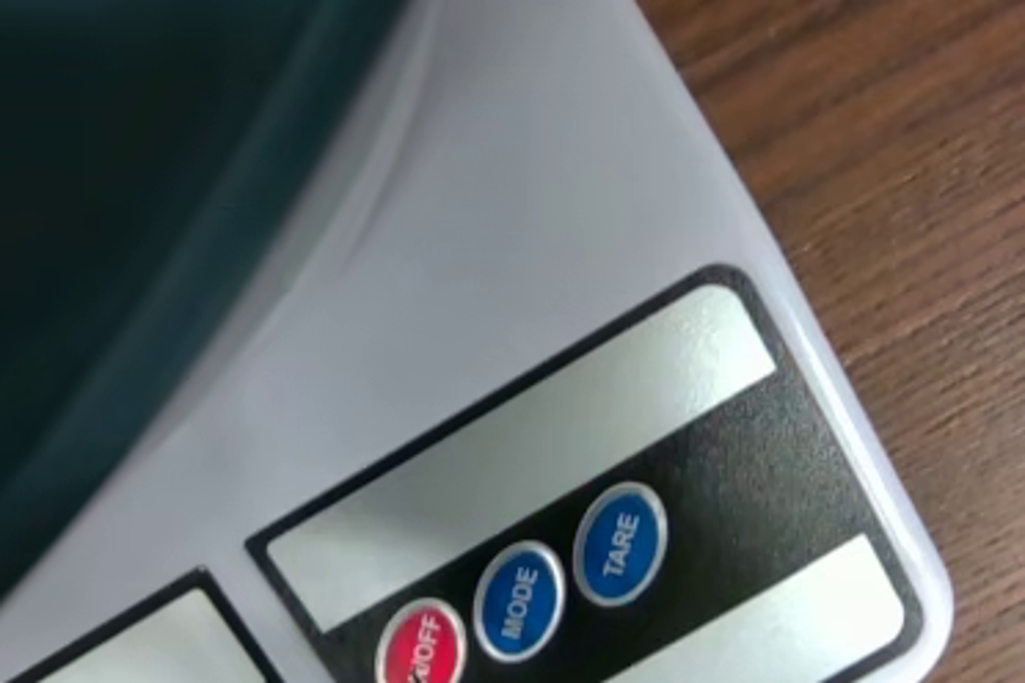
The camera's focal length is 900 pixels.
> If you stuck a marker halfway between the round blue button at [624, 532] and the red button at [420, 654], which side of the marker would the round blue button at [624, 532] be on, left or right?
right
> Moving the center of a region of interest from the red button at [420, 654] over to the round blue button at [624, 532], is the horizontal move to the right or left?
right
